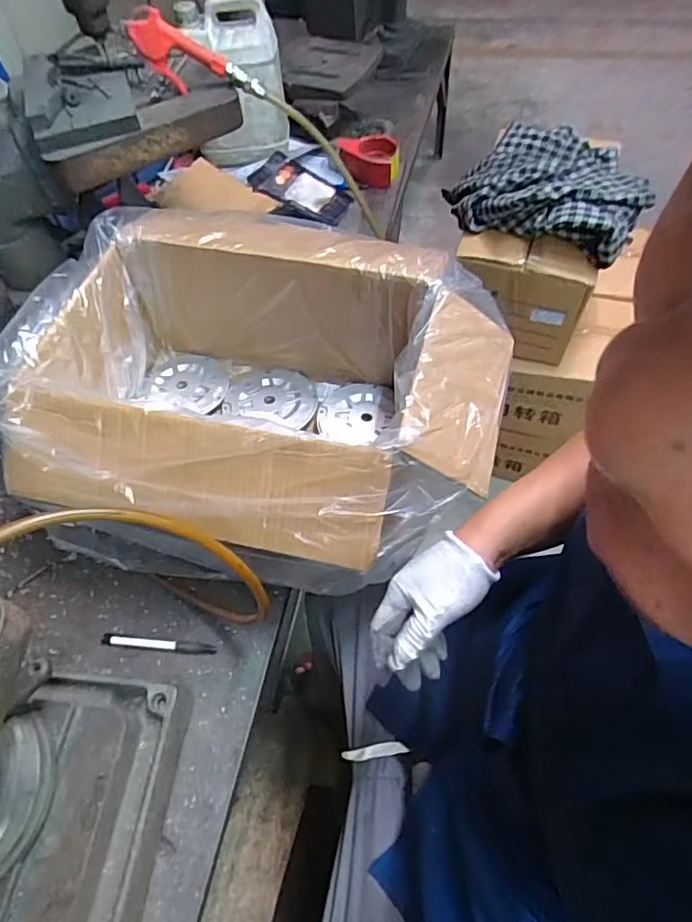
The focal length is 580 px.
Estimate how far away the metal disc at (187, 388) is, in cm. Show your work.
Opposite edges: (150, 371), (227, 392)
Actual size: about 12.2 cm
Apparent size = sqrt((227 - 150)^2 + (392 - 371)^2) = 80 px
Distance from the camera = focal length * actual size / apparent size = 580 * 12.2 / 80 = 88.5 cm
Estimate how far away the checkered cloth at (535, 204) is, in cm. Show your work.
Opposite edges: (443, 189), (630, 241)
Actual size: about 35.8 cm
Apparent size = sqrt((630 - 443)^2 + (241 - 189)^2) = 194 px
Distance from the camera = focal length * actual size / apparent size = 580 * 35.8 / 194 = 107.0 cm
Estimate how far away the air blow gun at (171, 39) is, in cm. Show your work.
Opposite edges: (139, 9), (267, 99)
Actual size: about 20.6 cm
Apparent size = sqrt((267 - 139)^2 + (99 - 9)^2) = 156 px
Distance from the camera = focal length * actual size / apparent size = 580 * 20.6 / 156 = 76.6 cm
